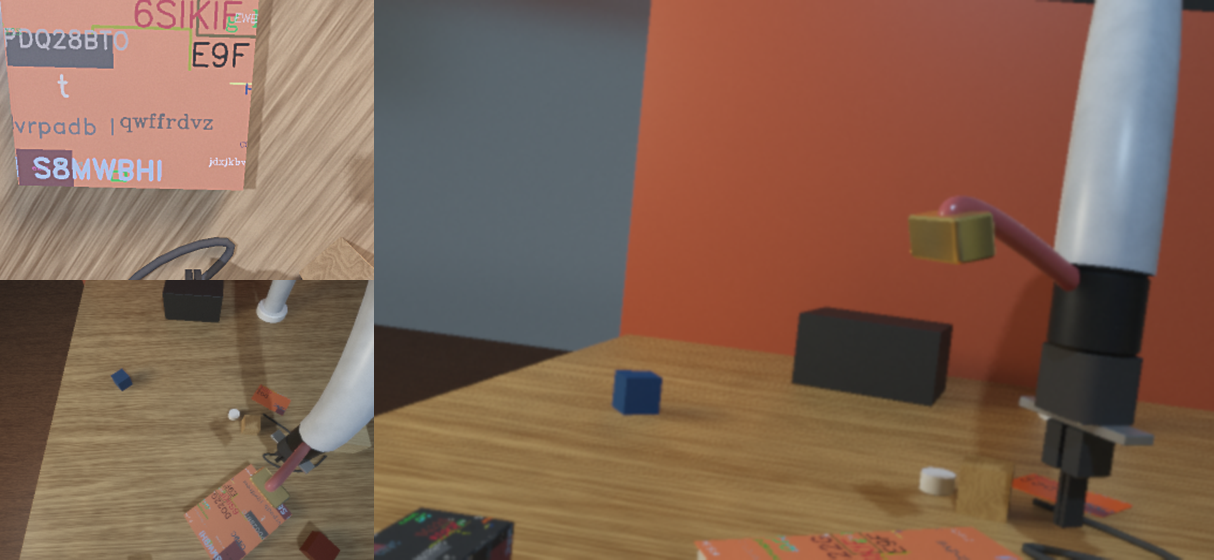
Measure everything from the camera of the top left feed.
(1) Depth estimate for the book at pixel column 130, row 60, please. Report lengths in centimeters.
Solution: 15.3
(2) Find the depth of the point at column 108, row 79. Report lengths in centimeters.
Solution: 15.5
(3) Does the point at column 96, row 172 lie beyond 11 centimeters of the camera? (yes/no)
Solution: yes
